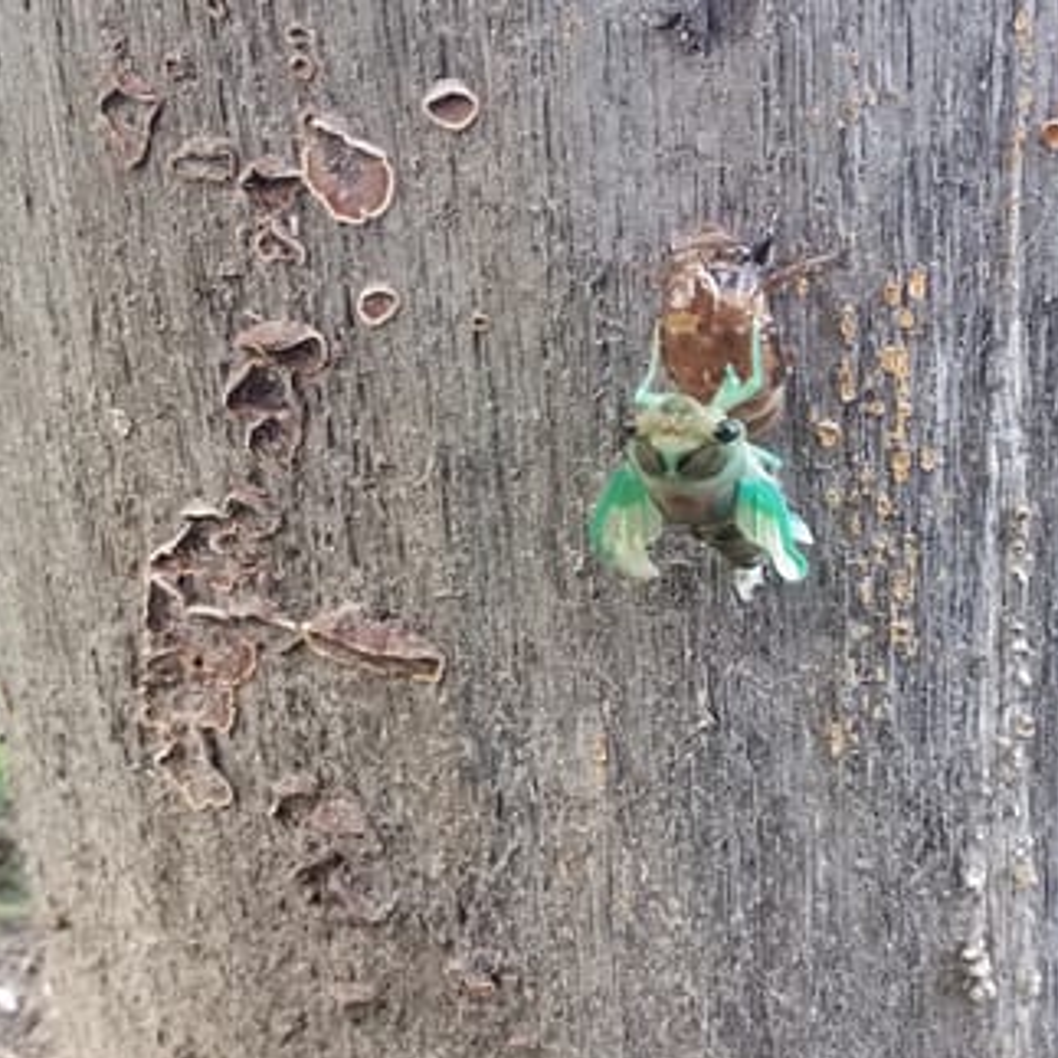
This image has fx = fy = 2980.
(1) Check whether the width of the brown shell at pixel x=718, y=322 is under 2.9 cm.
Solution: Yep.
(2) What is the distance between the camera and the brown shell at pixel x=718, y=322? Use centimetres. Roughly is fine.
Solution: 39
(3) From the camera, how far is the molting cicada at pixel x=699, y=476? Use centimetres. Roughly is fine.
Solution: 39
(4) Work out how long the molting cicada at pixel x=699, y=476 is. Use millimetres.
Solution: 37
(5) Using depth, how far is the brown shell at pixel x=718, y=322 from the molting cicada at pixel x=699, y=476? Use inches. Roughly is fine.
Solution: 1
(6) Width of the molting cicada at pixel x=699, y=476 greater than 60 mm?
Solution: Nope.
